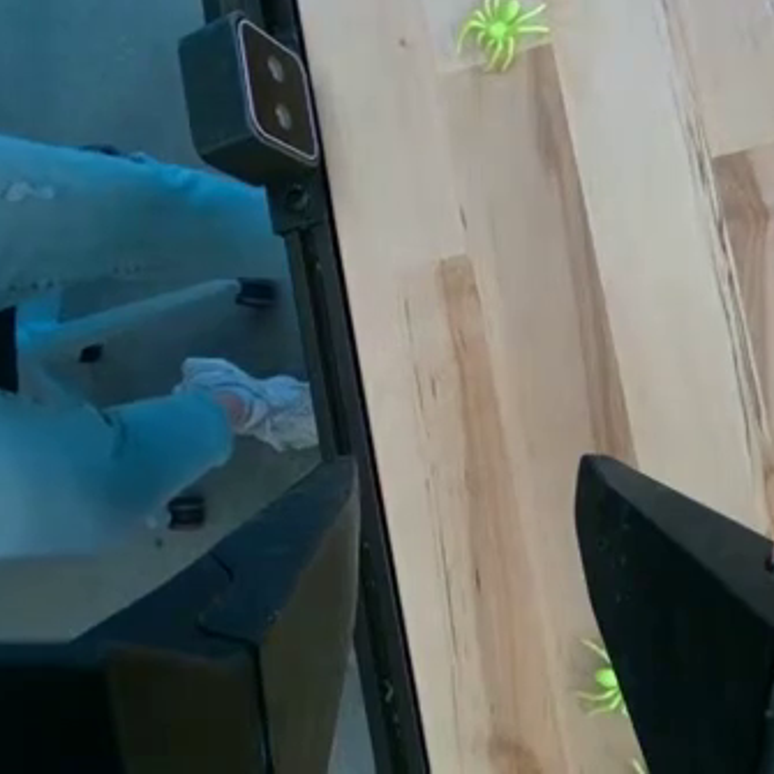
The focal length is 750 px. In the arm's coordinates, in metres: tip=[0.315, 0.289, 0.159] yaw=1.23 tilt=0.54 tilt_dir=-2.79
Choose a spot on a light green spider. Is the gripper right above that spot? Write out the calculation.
Light green spider: pixel (502, 21)
Spot straight below the gripper: (606, 432)
Gap right in the image: about -0.036 m
Gap up in the image: about 0.152 m
Image right, in the arm's axes = (cos(yaw), sin(yaw)) = (cos(1.23), sin(1.23)) = (0.334, 0.942)
Image up, in the arm's axes = (-sin(yaw), cos(yaw)) = (-0.942, 0.334)
Move = gap right * image right + gap up * image up = -0.036 * (0.334, 0.942) + 0.152 * (-0.942, 0.334) = (-0.155, 0.017) m
Target = tip + move = (0.315, 0.289) + (-0.155, 0.017) = (0.160, 0.306) m
Distance to move = sqrt((-0.155)^2 + 0.017^2) = 0.156 m
Lined up (within 0.02 m)? 0.156 >= 0.02, so no
